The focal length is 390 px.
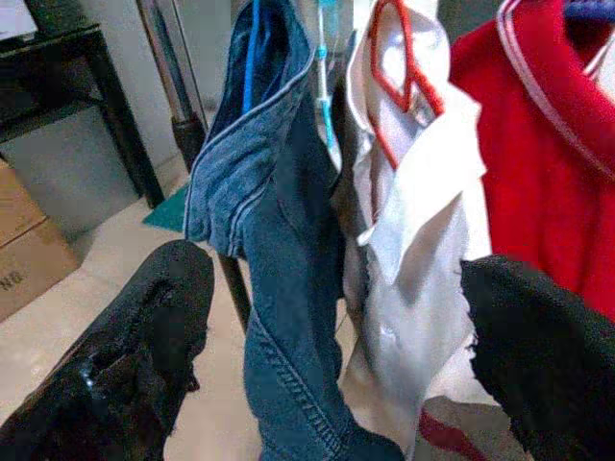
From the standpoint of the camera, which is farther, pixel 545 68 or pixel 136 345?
pixel 545 68

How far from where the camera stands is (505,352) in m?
0.083

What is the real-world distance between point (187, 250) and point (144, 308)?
22mm

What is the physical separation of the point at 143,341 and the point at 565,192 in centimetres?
22.7

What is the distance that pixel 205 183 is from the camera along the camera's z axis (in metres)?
0.214

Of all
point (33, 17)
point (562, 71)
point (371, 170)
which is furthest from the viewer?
point (33, 17)

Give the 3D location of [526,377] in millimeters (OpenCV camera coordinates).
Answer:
(44, 30, 78)

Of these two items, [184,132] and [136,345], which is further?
[184,132]

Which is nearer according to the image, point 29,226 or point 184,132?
point 184,132

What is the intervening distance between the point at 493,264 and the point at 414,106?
163mm

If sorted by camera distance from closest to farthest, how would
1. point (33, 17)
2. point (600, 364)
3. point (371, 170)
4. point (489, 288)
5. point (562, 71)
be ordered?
1. point (600, 364)
2. point (489, 288)
3. point (562, 71)
4. point (371, 170)
5. point (33, 17)

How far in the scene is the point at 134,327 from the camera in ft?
0.218

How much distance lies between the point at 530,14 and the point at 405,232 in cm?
14.4

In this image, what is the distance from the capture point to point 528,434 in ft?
0.254

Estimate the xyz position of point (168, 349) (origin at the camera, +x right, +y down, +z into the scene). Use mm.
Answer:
(-27, 24, 76)

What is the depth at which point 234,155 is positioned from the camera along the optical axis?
208 millimetres

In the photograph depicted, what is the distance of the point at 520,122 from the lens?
0.762 ft

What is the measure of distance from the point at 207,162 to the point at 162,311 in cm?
14.7

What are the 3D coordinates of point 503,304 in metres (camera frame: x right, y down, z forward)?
(0.042, 0.017, 0.083)

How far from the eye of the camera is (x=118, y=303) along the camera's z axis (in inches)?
2.71

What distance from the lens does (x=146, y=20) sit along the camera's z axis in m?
0.323

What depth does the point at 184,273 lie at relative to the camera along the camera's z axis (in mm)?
85

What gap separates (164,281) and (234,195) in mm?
138
